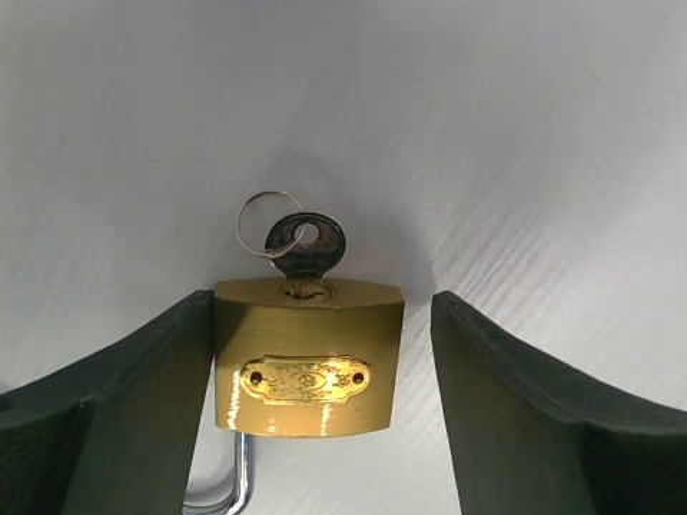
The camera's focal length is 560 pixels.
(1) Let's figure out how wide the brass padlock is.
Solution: 4.6 cm.
